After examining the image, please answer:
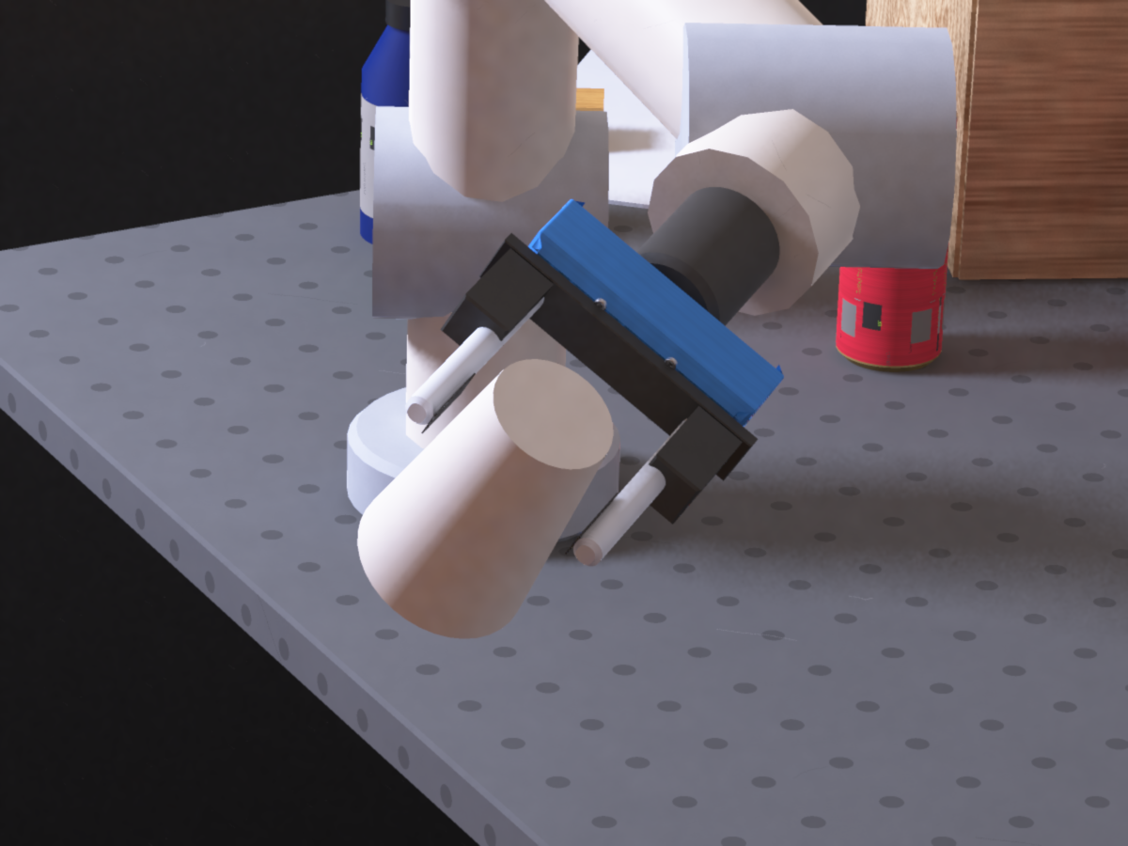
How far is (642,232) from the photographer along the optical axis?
7.841ft

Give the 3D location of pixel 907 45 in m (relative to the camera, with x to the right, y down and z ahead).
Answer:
(0.135, -0.148, 1.746)

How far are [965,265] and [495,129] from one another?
45.6cm

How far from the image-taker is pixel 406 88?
2319 millimetres

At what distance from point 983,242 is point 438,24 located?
0.49 m

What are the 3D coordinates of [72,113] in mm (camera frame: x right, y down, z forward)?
(-300, -189, 2719)

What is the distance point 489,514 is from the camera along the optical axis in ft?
5.13

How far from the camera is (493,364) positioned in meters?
2.01

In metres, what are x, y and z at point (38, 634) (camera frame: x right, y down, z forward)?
(-0.336, 0.135, 2.845)

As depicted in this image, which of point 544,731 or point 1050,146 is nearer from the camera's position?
point 544,731

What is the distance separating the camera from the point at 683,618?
1.96 m

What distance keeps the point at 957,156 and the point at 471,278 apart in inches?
16.82

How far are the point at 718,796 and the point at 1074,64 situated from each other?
61.9cm

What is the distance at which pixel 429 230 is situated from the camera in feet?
6.46

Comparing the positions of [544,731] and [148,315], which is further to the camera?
[148,315]

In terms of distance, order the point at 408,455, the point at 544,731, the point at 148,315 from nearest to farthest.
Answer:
the point at 544,731, the point at 408,455, the point at 148,315

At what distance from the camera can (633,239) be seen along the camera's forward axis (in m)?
2.38

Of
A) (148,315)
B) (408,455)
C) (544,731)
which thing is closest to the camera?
(544,731)

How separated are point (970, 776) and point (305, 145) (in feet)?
3.54

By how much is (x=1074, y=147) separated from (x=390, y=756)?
2.018 feet

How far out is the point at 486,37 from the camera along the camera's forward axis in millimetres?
1921

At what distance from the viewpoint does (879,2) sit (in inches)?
100.24
